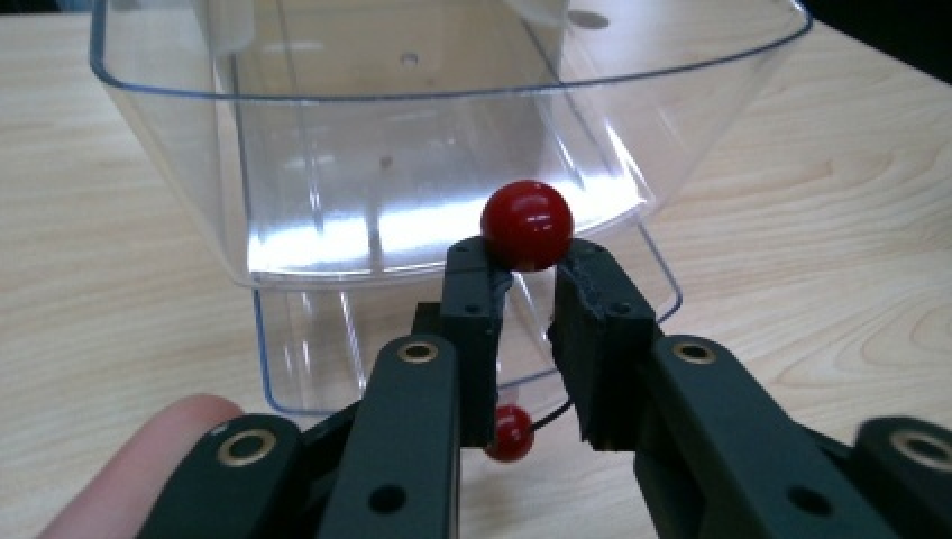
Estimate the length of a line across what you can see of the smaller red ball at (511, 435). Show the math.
Physical span ≈ 1.5 cm
Edges: (505, 460), (519, 408)
Apparent span = √((519 - 505)² + (460 - 408)²) = 54 px
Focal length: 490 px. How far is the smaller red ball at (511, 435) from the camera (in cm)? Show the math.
Depth = focal length · physical span / apparent span = 490 · 1.5 / 54 = 13.6 cm
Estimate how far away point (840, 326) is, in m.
0.224
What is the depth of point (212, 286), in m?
0.218
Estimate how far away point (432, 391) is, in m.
0.065
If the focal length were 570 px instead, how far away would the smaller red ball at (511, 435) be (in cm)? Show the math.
Depth = focal length · physical span / apparent span = 570 · 1.5 / 54 = 15.8 cm
